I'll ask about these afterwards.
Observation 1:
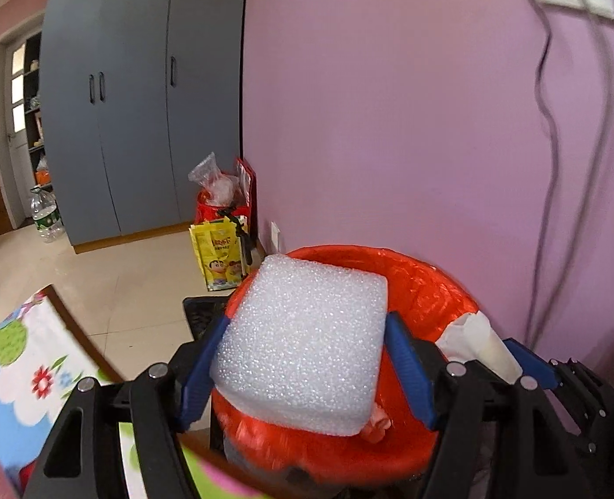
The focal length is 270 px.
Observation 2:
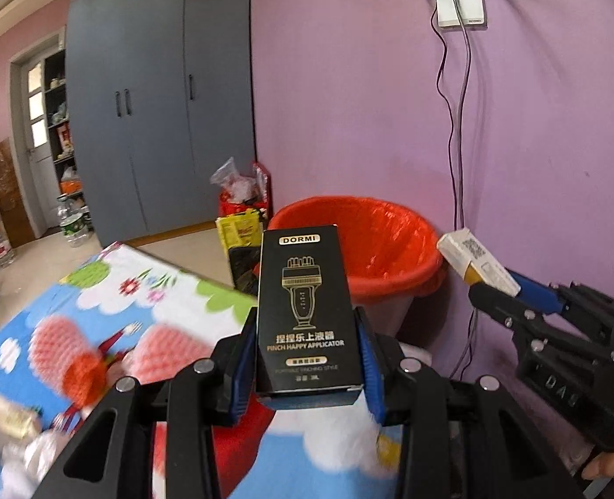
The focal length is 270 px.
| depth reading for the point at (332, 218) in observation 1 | 572 millimetres |
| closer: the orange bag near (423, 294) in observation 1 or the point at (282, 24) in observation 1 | the orange bag near (423, 294) in observation 1 |
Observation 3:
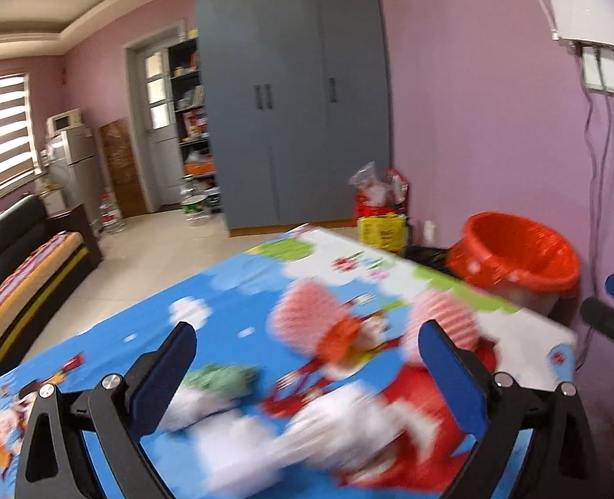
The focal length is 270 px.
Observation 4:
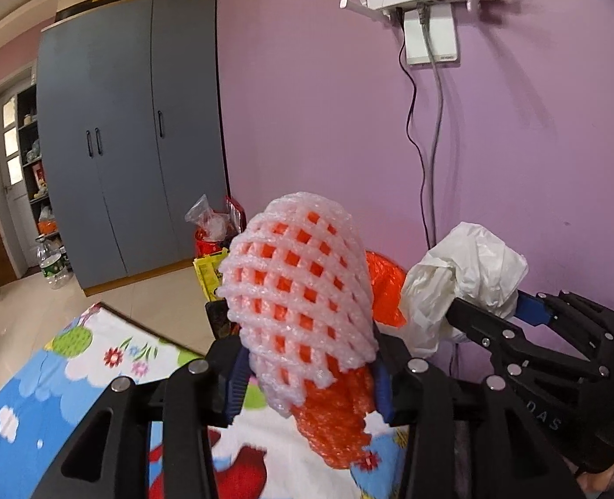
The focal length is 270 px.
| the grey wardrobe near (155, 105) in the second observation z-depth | 1253 millimetres |
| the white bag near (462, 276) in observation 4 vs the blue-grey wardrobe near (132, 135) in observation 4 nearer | the white bag |
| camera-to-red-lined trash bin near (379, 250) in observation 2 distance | 520 millimetres |
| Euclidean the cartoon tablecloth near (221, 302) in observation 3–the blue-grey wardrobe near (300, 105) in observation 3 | 1500 millimetres |
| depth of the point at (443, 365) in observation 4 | 390 millimetres |
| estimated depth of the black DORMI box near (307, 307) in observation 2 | 107 millimetres |
